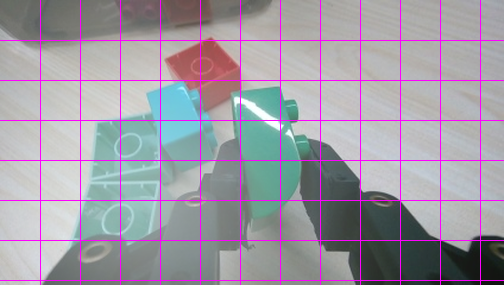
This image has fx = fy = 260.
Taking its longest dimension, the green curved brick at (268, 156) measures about 4.0 cm.
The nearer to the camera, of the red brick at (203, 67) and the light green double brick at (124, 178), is the light green double brick.
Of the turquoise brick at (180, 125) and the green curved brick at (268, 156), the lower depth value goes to the green curved brick.
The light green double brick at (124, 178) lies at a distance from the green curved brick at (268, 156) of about 7.3 cm.
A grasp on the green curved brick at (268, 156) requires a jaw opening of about 2.4 cm.
